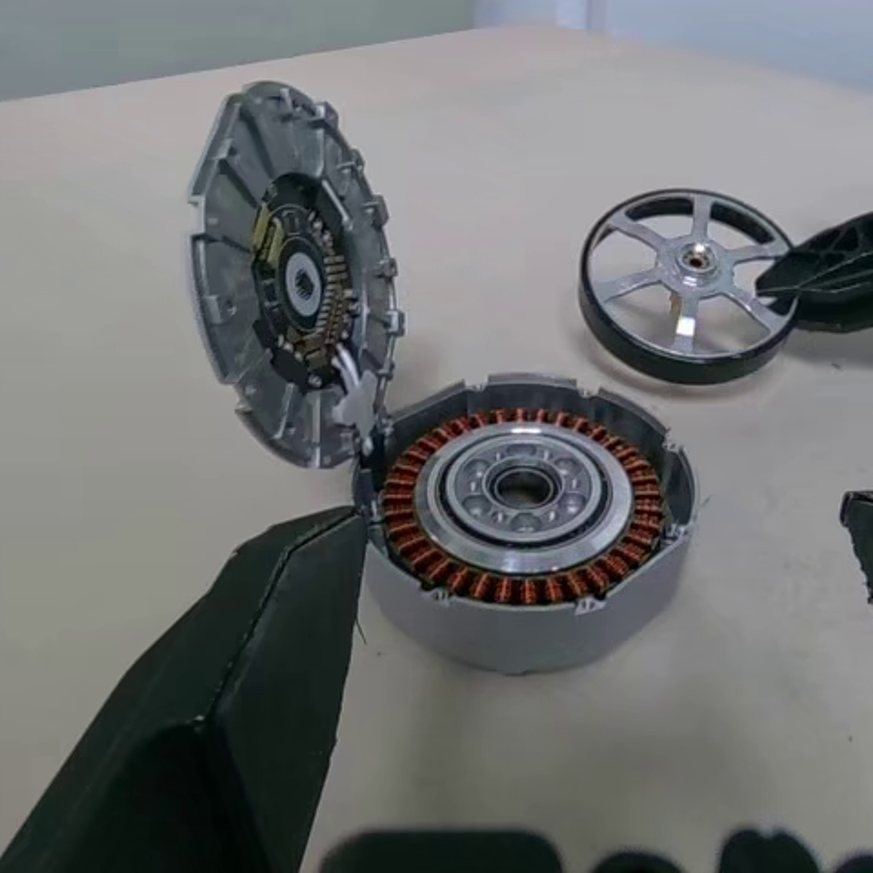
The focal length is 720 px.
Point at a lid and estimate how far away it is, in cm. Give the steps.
Pixel: (293, 268)
Opposite edges: (266, 81), (319, 465)
Size in pixels = √((319 − 266)² + (465 − 81)²) = 388 px
Actual size ≈ 7.1 cm
Depth = focal length × actual size / size in pixels = 720 × 7.1 / 388 = 13.2 cm
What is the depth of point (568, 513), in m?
0.17
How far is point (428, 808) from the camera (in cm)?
13.8
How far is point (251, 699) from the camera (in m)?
0.06
